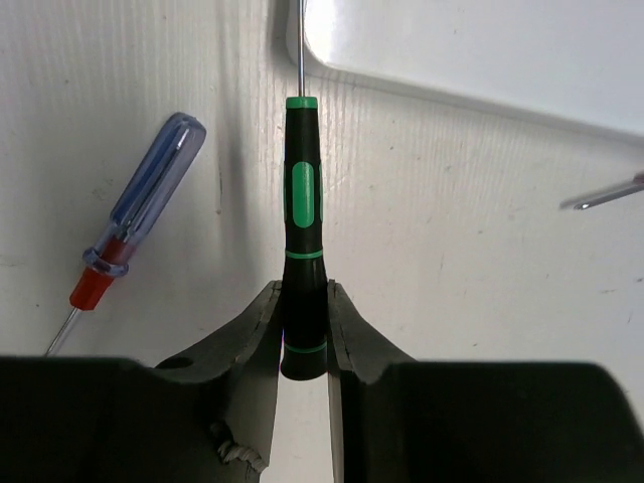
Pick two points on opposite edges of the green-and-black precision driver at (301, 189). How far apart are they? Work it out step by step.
Physical span ≈ 1.2 cm
Endpoints: (284, 190), (321, 189)
Span in the image = √((321 - 284)² + (190 - 189)²) = 37 px
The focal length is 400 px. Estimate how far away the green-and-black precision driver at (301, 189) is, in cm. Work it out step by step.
Distance from the camera = focal length · physical span / span in the image = 400 · 1.2 / 37 = 13.0 cm
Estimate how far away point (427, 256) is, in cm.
24.0
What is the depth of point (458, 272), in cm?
25.0
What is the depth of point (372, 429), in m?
0.037
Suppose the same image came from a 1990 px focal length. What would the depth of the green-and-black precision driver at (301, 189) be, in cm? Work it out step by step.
Distance from the camera = focal length · physical span / span in the image = 1990 · 1.2 / 37 = 64.5 cm
